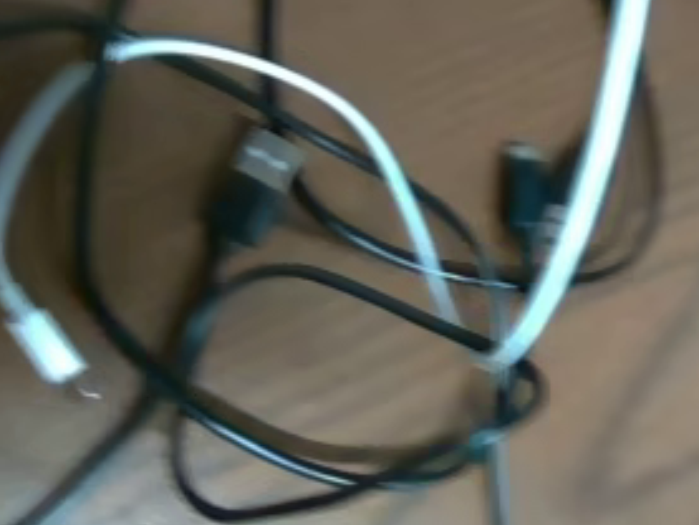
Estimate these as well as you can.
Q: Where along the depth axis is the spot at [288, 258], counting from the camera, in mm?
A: 223
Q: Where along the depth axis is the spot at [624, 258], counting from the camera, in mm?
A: 268
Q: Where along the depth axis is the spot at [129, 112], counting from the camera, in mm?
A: 211
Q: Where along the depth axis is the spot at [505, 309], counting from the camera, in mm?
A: 247
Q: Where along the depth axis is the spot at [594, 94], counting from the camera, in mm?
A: 272
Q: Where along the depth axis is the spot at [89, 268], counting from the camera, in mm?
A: 202
